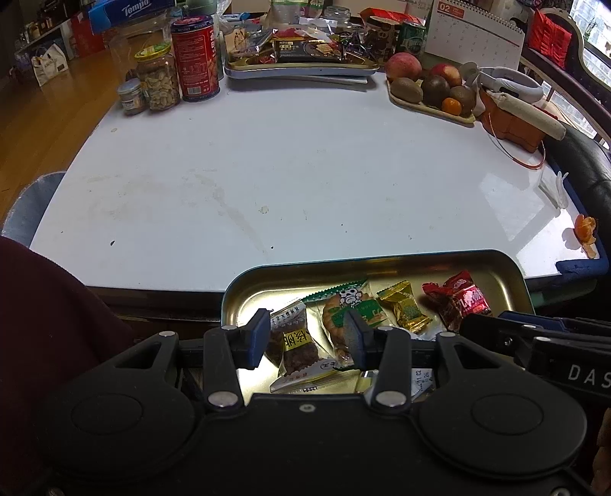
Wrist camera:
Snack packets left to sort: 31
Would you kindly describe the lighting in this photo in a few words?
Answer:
Bright, with some glare
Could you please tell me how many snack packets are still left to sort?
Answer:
31 snack packets
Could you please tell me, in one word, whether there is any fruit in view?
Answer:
Yes
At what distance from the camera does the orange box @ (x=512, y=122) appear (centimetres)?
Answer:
42.9 centimetres
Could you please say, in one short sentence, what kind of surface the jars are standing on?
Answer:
They are standing on a white tabletop.
